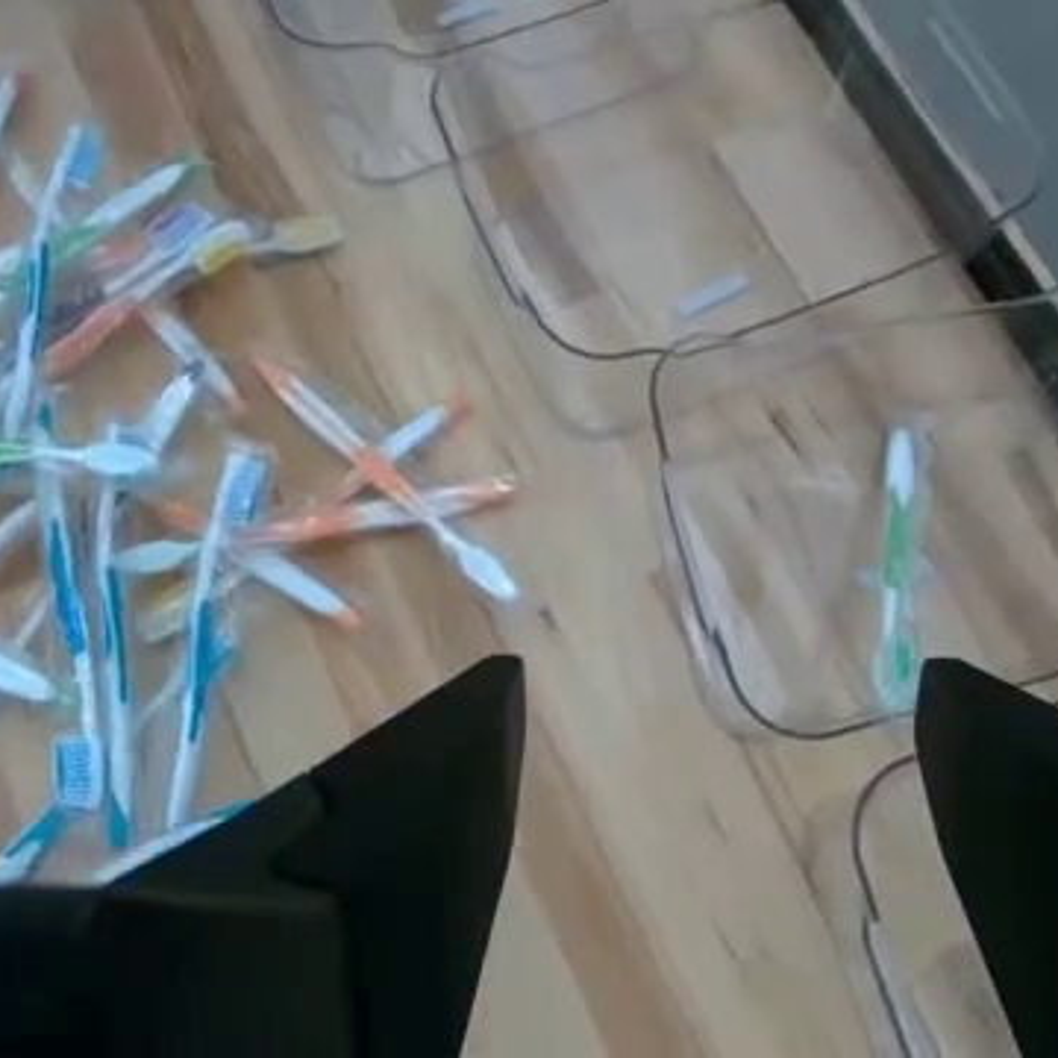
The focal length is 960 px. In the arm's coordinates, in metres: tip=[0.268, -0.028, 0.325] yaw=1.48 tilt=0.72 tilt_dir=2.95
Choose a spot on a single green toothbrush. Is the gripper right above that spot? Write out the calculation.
Single green toothbrush: at (894, 574)
Going straight down, the gripper lands at: (584, 839)
Gap right in the picture ≈ 0.152 m
Gap up in the picture ≈ 0.128 m
Picture right, in the arm's axes = (cos(yaw), sin(yaw)) = (cos(1.48), sin(1.48)) = (0.091, 0.996)
Picture up, in the arm's axes = (-sin(yaw), cos(yaw)) = (-0.996, 0.091)
Move = gap right · picture right + gap up · picture up = 0.152 · (0.091, 0.996) + 0.128 · (-0.996, 0.091) = (-0.114, 0.163) m
Target = tip + move = (0.268, -0.028) + (-0.114, 0.163) = (0.154, 0.135) m
Distance to move = √((-0.114)² + 0.163²) = 0.199 m
Lined up (within 0.02 m)? 0.199 ≥ 0.02, so no
